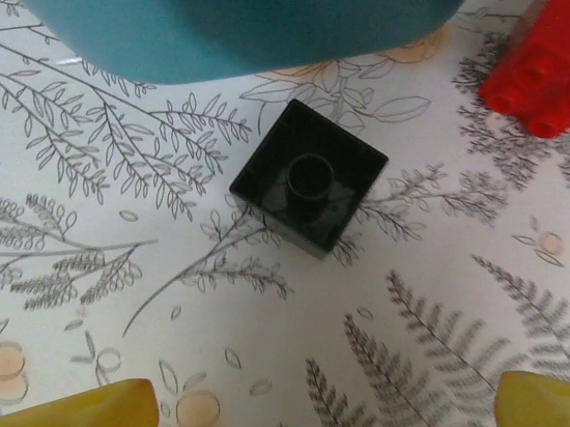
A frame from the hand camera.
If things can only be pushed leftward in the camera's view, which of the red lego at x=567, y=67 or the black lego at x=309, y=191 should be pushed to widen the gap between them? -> the black lego
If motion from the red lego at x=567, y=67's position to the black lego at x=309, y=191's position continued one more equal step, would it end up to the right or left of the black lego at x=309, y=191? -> left
